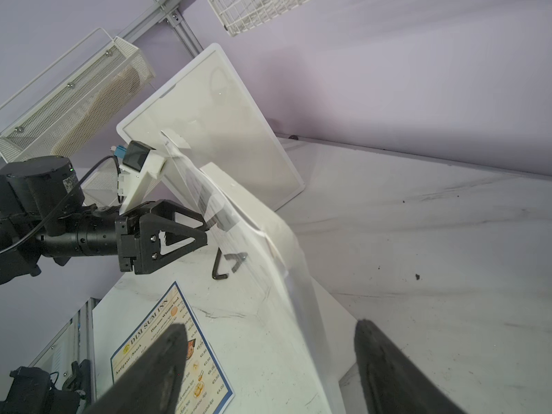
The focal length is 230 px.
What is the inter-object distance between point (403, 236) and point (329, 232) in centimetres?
11.6

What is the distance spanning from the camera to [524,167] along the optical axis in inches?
13.42

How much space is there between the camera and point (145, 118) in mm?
397

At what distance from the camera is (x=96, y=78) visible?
21.07 inches

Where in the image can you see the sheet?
(263, 250)

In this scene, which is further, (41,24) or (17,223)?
(41,24)

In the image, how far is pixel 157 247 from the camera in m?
0.281

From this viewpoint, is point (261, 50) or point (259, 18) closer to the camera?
point (259, 18)

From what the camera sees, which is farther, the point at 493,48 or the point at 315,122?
the point at 315,122

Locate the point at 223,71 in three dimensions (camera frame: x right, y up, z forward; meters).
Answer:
(-0.092, 0.219, 0.394)

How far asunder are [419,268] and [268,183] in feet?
0.975

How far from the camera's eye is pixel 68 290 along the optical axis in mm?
661

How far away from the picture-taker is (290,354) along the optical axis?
0.340 metres

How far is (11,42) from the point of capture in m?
0.454

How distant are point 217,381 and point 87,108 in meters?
0.536

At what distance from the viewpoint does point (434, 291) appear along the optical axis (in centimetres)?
30.2

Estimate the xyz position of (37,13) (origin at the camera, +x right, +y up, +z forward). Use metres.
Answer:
(-0.506, 0.381, 0.464)

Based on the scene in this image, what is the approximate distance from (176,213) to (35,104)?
0.467 meters
